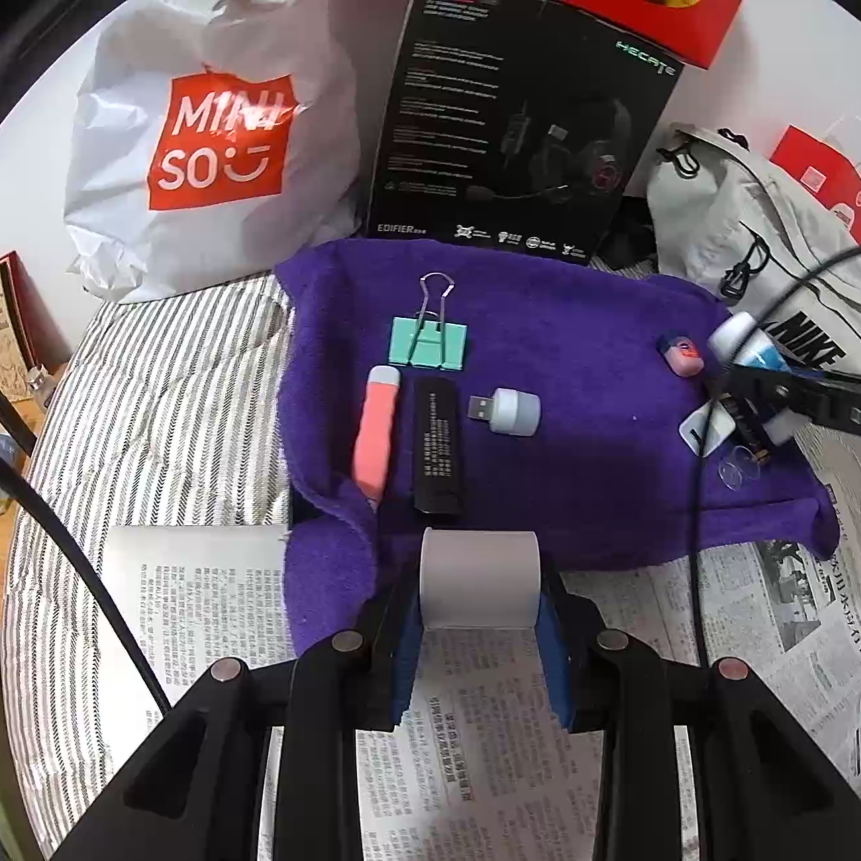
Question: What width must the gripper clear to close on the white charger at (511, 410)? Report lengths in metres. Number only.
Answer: 0.022

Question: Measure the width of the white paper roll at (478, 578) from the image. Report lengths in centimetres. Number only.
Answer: 3.1

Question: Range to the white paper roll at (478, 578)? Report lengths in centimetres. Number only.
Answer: 10.0

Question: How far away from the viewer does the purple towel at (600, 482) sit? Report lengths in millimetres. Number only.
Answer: 213

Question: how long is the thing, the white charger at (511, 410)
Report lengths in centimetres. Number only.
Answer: 3.6

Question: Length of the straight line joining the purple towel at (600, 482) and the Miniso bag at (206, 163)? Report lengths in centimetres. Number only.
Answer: 28.4

